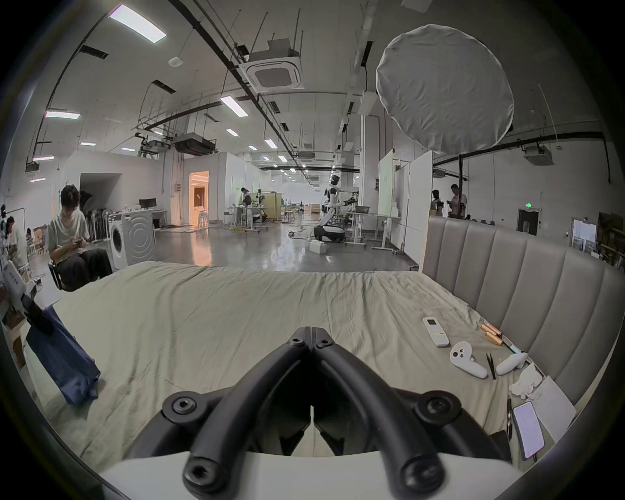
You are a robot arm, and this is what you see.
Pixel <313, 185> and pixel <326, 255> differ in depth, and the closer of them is pixel <326, 255>.
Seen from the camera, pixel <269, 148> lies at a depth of 6.90 m.
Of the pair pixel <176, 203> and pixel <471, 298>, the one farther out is pixel <176, 203>.
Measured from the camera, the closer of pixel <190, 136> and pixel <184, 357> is pixel <184, 357>.
